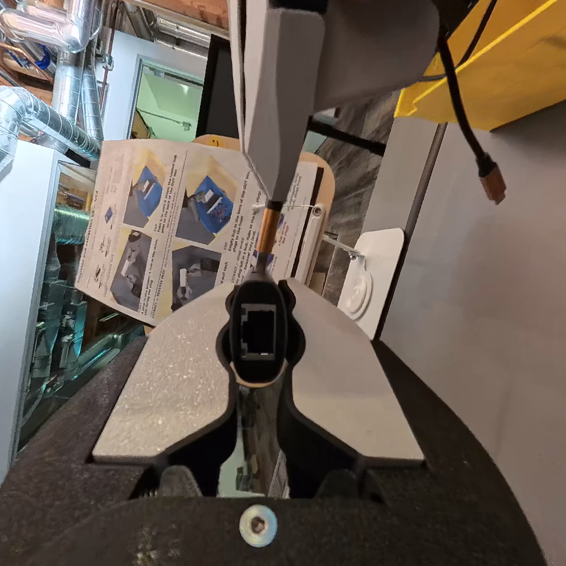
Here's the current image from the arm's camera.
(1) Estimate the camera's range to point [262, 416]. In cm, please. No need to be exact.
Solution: 415 centimetres
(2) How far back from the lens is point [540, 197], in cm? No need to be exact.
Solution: 29 centimetres
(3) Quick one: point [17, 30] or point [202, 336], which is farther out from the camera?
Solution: Point [17, 30]
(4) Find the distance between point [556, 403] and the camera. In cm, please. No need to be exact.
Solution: 22 centimetres
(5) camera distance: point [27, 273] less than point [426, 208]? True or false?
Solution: False
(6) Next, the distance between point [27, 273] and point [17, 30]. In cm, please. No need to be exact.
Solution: 190 centimetres
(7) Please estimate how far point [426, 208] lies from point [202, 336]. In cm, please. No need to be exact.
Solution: 42 centimetres
